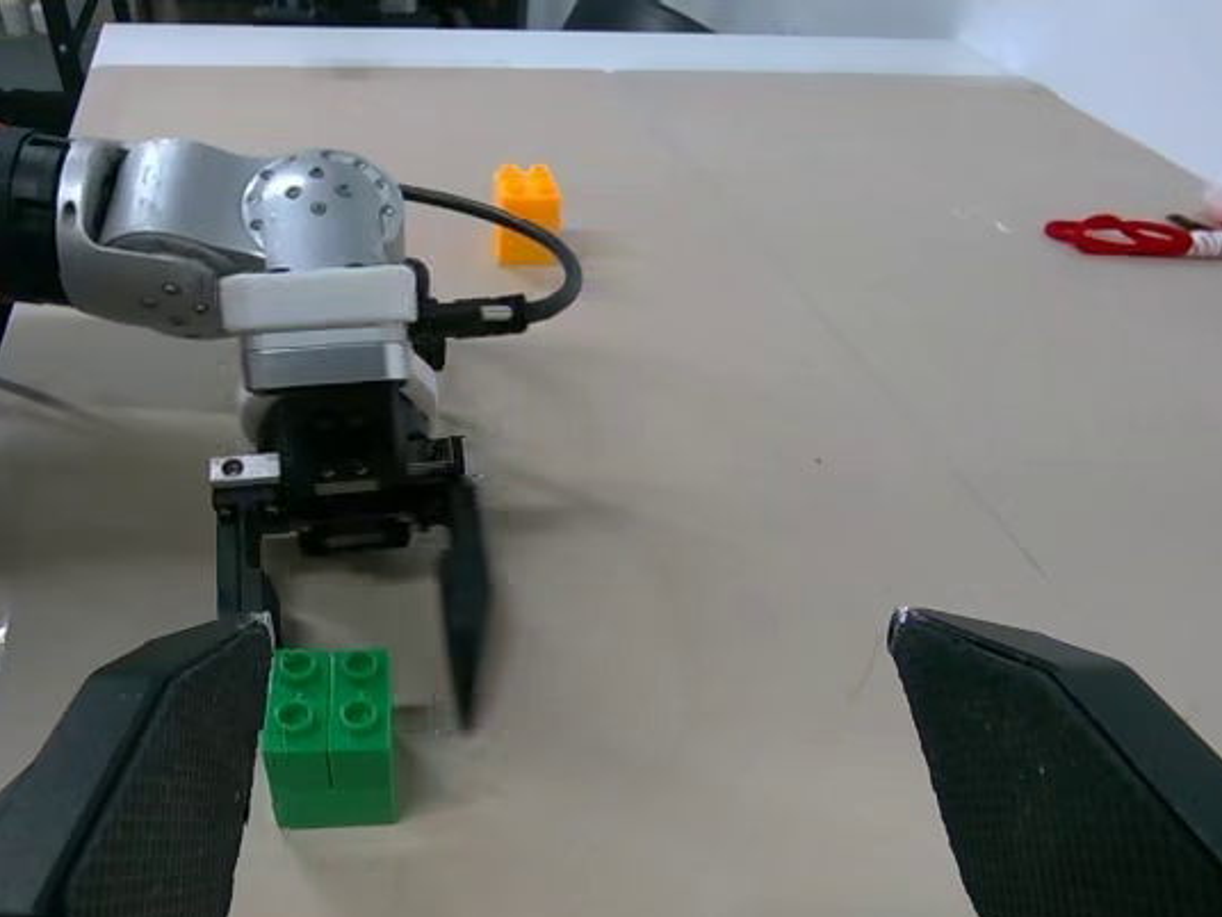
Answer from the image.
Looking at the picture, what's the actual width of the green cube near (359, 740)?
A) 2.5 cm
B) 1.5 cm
B)

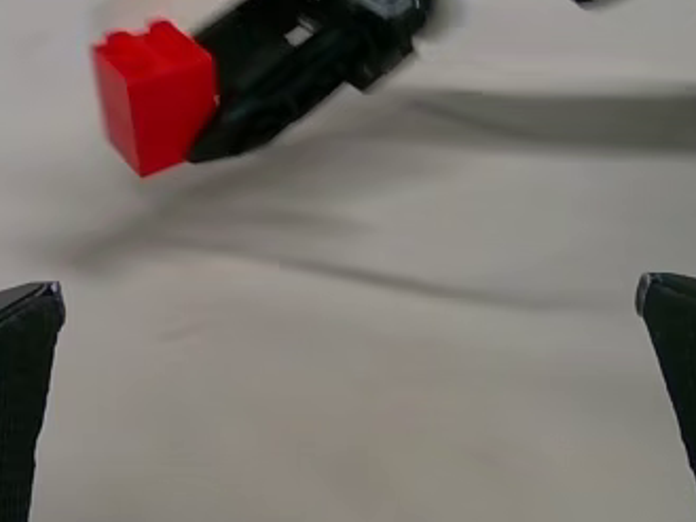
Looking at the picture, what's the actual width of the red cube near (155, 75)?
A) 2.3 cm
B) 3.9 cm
B)

